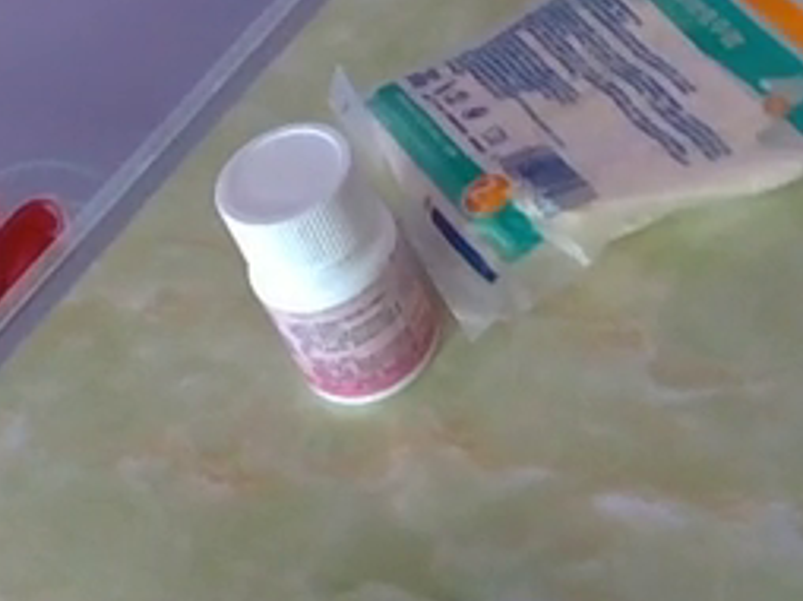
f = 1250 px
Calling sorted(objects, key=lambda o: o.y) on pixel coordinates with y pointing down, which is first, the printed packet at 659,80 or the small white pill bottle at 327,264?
the printed packet
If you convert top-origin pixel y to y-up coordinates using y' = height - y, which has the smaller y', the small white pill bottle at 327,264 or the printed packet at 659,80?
the small white pill bottle
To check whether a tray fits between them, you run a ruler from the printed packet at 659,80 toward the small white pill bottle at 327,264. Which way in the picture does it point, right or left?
left
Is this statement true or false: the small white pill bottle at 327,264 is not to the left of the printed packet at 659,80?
false
